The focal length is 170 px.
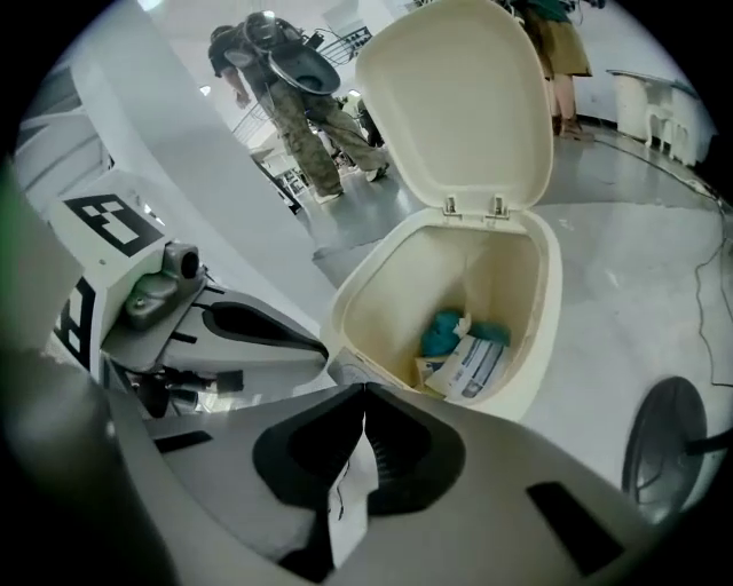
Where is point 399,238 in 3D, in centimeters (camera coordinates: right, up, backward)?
(4.7, 8.3, -24.9)

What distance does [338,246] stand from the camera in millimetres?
568

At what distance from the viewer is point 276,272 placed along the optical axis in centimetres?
48.1

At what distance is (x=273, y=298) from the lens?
52.0cm

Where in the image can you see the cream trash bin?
(545, 339)

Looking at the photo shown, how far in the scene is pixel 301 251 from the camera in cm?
56.5

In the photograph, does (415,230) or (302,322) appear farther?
(302,322)

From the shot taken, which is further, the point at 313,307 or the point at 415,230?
the point at 313,307

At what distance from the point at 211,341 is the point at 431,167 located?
30.7 centimetres

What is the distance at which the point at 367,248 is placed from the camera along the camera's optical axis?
0.503 m

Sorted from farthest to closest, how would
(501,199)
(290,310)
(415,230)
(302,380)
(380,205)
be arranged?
(380,205)
(290,310)
(415,230)
(501,199)
(302,380)

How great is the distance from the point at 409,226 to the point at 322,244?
0.478m

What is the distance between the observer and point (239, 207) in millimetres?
374

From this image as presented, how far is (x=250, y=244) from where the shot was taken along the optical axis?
16.04 inches

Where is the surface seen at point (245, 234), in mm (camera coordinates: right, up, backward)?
(-329, 163, -394)

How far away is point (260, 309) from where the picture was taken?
12.3 centimetres

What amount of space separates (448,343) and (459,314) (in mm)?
78

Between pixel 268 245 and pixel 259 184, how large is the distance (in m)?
0.197
